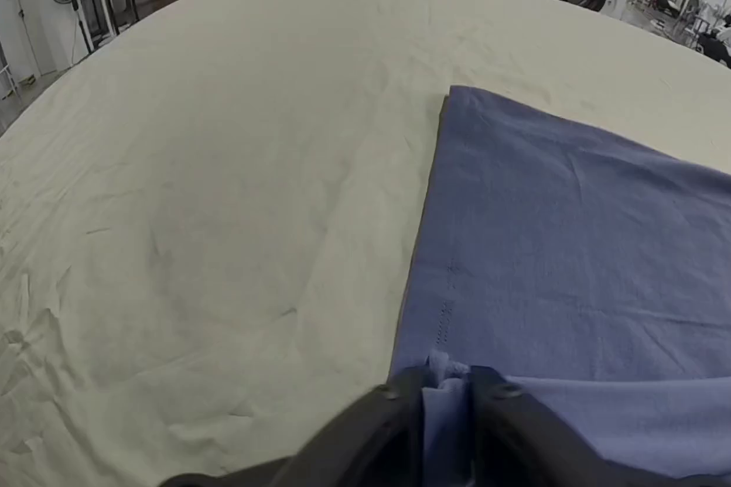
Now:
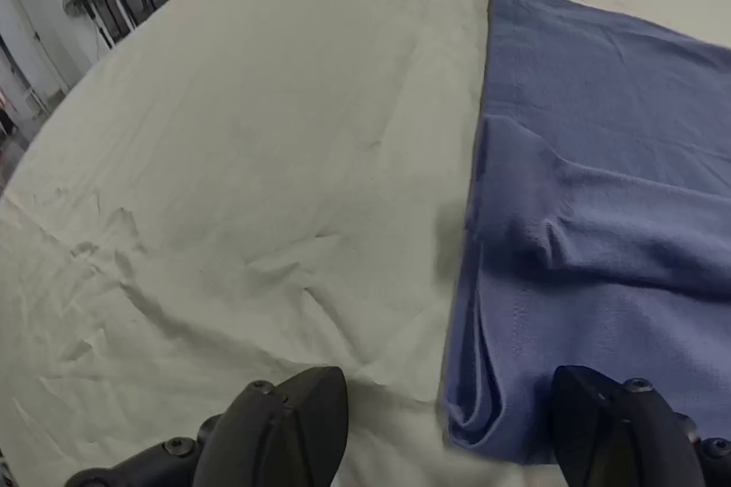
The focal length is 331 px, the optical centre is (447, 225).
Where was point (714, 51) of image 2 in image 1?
[679, 169]
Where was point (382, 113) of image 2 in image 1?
[303, 267]
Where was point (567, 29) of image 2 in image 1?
[522, 152]
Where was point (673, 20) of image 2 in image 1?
[640, 126]
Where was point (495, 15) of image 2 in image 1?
[446, 129]
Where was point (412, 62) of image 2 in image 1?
[344, 194]
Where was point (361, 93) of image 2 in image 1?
[284, 232]
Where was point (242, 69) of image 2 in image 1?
[173, 161]
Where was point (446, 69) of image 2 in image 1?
[379, 208]
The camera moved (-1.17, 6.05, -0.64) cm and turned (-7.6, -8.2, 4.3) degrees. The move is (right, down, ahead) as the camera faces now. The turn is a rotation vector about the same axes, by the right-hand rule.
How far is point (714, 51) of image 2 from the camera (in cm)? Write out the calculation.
Match in image 1: (679, 169)
Lens distortion: too large to triangulate
Estimated depth ≈ 20.1 cm
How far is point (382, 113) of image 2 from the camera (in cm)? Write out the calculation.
Match in image 1: (303, 267)
Lens distortion: too large to triangulate
Estimated depth ≈ 16.0 cm
